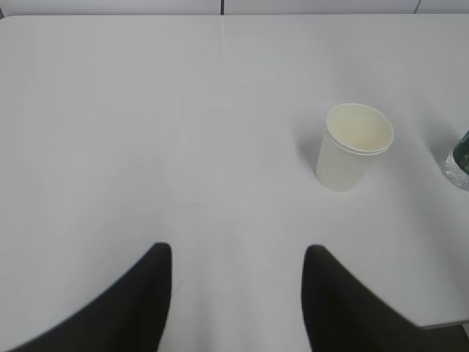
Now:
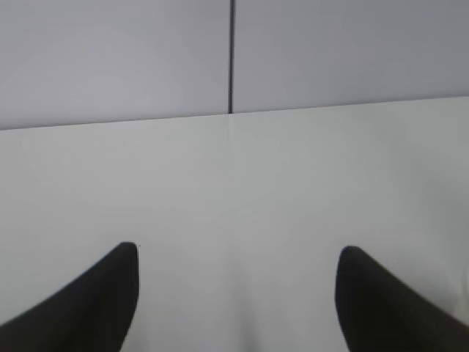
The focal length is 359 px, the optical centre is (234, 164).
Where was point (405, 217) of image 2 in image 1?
[334, 98]
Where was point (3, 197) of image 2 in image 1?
[73, 62]
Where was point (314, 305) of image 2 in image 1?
[264, 137]
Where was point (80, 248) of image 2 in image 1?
[129, 97]
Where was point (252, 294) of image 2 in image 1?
[230, 129]
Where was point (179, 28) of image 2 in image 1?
out of view
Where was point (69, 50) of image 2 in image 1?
out of view
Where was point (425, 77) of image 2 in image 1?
out of view
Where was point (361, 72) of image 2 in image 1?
out of view
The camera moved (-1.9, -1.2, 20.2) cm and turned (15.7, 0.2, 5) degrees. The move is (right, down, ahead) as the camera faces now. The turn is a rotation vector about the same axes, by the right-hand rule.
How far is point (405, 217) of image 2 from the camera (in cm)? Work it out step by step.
Match in image 1: (334, 98)
Lens distortion: small
Without the rotation = (334, 98) rotated by (-15.7, -0.2, -5) degrees = (329, 189)
Shift in x = 329 - 405 = -76 px
Pixels from centre = 329 - 234 = 95 px
Depth = (focal length * move right - pixels from centre * move ahead) / shift = (359 * (-1.9) - 95 * 20.2) / (-76) = (-682.1 - 1919) / (-76) = -2601.1 / (-76) = 34.2 cm
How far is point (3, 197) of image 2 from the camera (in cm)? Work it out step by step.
Match in image 1: (73, 62)
Lens distortion: small
Without the rotation = (73, 62) rotated by (-15.7, -0.2, -5) degrees = (73, 177)
Shift in x = 73 - 3 = 70 px
Pixels from centre = 73 - 234 = -161 px
Depth = (focal length * move right - pixels from centre * move ahead) / shift = (359 * (-1.9) - (-161) * 20.2) / 70 = (-682.1 - (-3252.2)) / 70 = 2570.1 / 70 = 36.7 cm
